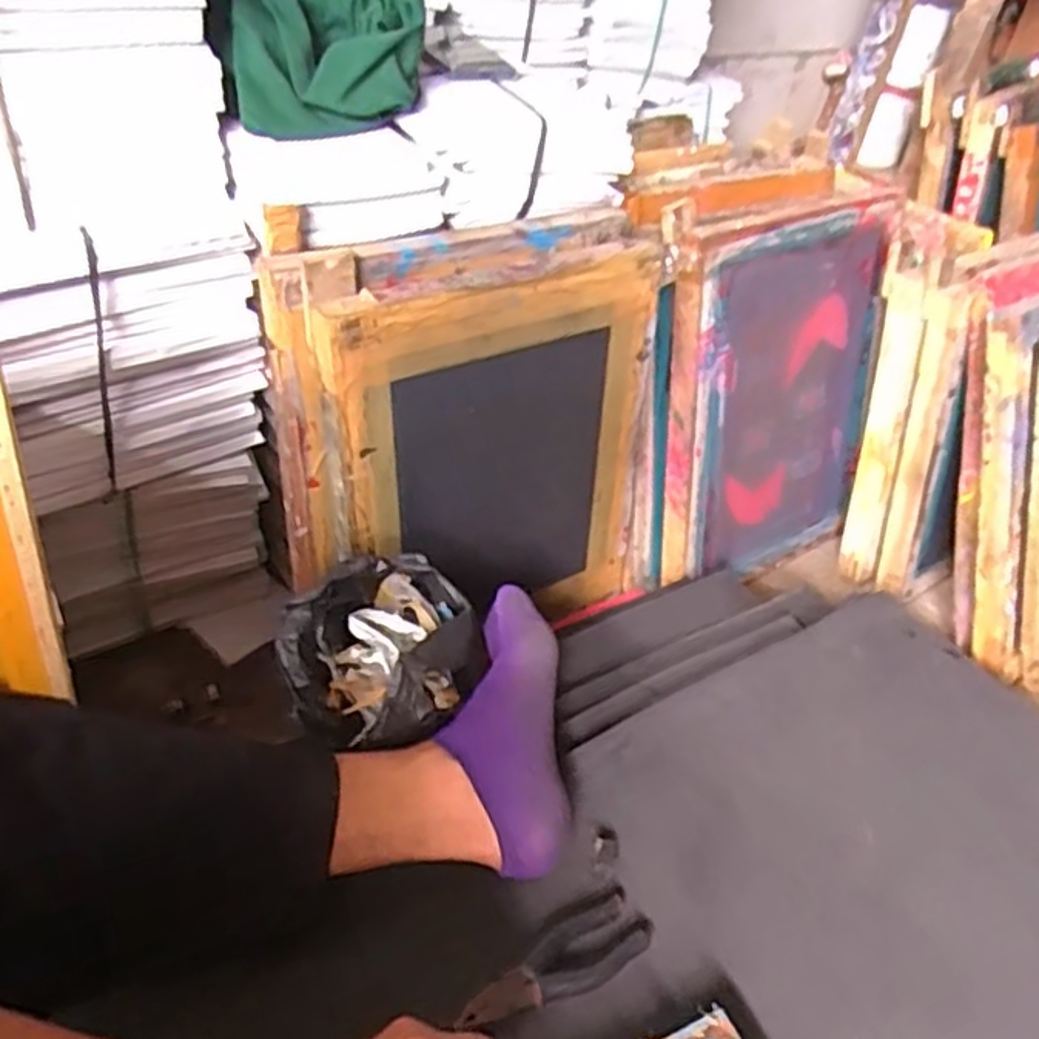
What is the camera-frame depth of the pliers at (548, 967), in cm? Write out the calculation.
Edges: (457, 1027), (624, 889)
Actual span across the view ≈ 15.2 cm
Apparent span = √((624 − 457)² + (1027 − 889)²) = 217 px
Focal length ≈ 890 px
Distance from the camera = focal length × actual span ÷ apparent span = 890 × 15.2 ÷ 217 = 62.3 cm
